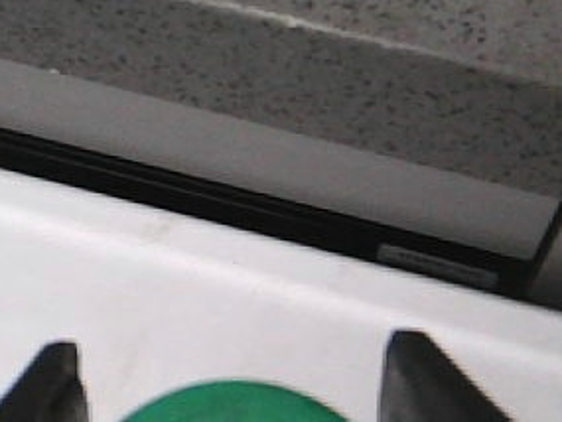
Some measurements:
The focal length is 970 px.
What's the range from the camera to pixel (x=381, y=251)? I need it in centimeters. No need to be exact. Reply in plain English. From the viewpoint of this photo, pixel (x=381, y=251) is 33 cm away.
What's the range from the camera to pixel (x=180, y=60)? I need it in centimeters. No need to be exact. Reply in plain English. From the viewpoint of this photo, pixel (x=180, y=60) is 27 cm away.
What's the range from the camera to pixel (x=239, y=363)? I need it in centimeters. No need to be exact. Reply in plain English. From the viewpoint of this photo, pixel (x=239, y=363) is 29 cm away.
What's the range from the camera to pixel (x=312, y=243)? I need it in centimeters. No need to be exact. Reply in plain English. From the viewpoint of this photo, pixel (x=312, y=243) is 33 cm away.
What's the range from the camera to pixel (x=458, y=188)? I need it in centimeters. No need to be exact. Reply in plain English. From the viewpoint of this photo, pixel (x=458, y=188) is 30 cm away.
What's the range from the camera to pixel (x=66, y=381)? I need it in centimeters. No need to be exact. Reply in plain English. From the viewpoint of this photo, pixel (x=66, y=381) is 10 cm away.
